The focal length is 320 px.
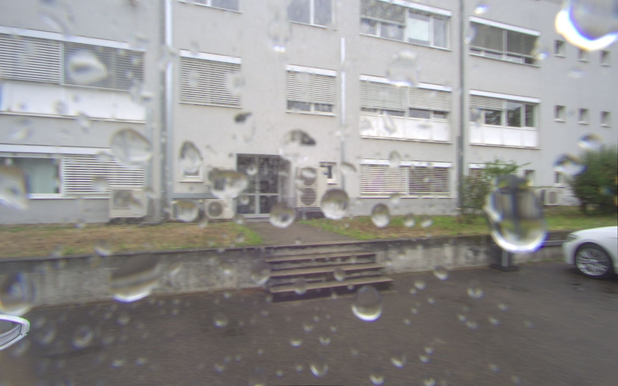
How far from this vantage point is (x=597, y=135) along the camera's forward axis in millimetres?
16090

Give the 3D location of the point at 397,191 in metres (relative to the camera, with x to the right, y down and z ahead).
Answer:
(3.51, -0.28, 12.52)

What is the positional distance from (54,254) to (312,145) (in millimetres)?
8168

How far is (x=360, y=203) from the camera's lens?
11.9 metres

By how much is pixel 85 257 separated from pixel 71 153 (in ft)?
20.9

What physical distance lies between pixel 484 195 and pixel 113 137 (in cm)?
1074

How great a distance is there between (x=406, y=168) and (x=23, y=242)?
11520 millimetres

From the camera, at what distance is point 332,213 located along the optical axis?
1153 cm

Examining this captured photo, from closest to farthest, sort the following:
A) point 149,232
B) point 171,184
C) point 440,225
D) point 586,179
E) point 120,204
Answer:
point 149,232
point 440,225
point 120,204
point 171,184
point 586,179

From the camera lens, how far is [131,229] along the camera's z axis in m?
7.83

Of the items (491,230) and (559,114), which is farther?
(559,114)

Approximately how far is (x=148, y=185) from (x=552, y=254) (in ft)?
35.8

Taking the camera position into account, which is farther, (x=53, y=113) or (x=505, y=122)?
(x=505, y=122)

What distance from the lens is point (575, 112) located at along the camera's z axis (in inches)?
615

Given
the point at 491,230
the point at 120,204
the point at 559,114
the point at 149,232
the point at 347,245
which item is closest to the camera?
the point at 347,245

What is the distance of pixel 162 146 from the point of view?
31.9 ft

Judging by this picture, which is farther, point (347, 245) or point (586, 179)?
point (586, 179)

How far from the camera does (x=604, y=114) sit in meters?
16.6

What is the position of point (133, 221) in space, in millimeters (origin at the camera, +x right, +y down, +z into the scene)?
(-5004, 629, 8994)

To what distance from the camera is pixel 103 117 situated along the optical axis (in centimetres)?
942

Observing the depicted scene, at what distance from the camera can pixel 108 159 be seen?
939 centimetres

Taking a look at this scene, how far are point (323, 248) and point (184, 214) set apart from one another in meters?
5.71

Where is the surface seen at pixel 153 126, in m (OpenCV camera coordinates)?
(-4.78, -2.13, 9.66)
